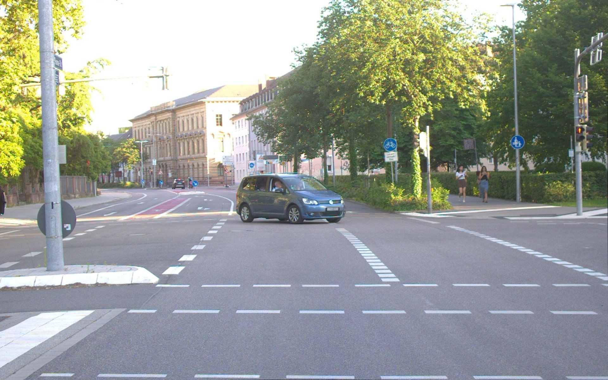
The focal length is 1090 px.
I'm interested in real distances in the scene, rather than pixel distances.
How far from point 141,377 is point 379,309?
4.86 meters

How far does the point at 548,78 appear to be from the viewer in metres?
46.0

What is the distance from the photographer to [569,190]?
44.3m

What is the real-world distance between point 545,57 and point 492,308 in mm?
36016

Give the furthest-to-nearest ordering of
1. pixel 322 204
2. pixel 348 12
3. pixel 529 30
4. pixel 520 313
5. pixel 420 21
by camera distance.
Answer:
1. pixel 529 30
2. pixel 348 12
3. pixel 420 21
4. pixel 322 204
5. pixel 520 313

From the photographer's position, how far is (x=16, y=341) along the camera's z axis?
32.9 feet

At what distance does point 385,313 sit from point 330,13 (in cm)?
4139

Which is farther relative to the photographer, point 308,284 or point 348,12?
point 348,12

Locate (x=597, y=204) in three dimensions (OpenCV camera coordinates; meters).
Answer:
(11.37, 0.70, 41.73)

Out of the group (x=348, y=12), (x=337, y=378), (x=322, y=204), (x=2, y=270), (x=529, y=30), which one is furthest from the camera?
(x=529, y=30)

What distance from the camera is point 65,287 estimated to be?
15355 millimetres

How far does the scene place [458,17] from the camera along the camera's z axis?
144 feet

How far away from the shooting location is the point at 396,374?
8383 mm

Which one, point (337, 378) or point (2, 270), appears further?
point (2, 270)

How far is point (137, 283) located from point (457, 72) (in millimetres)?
28850

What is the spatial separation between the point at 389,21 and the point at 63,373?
36727mm

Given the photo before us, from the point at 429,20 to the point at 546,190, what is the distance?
33.5 ft

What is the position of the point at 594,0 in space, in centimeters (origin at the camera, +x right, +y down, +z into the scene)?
(1274, -804, 4733)

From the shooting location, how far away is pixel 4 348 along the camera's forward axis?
9.64 metres

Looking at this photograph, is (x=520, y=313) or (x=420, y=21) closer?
(x=520, y=313)

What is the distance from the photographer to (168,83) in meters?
41.7

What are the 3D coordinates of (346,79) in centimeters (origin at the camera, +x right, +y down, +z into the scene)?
(189, -444, 4558)

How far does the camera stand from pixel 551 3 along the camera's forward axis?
55764 mm
